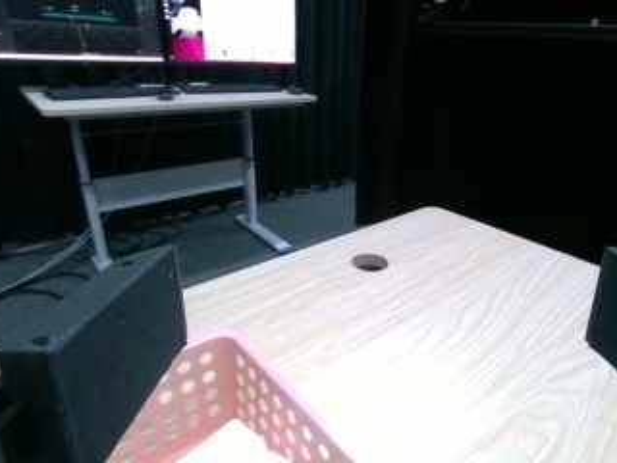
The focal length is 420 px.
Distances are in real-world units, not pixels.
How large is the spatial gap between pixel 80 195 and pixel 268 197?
1056 mm

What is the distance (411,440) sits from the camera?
310 millimetres

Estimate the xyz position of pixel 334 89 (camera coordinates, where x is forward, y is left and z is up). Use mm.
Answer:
(2753, -177, 934)

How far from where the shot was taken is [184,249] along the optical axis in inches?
84.11

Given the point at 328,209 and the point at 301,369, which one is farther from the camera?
the point at 328,209

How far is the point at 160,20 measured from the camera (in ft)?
5.89

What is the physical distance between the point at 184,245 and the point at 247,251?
33.3 centimetres

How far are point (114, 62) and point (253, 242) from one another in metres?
0.99

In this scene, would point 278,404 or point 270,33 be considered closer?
point 278,404

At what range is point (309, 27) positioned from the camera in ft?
8.12

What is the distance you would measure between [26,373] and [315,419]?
19.6 centimetres

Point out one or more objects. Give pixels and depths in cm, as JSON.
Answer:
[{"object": "desk", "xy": [168, 105], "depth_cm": 154.1}]

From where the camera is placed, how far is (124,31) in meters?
1.75

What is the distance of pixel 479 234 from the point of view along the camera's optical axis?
2.123 feet

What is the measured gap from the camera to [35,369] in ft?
0.19

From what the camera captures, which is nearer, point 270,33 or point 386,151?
point 386,151

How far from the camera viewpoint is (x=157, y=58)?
1.84 m

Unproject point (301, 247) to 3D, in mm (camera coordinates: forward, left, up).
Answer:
(2169, 29, -84)
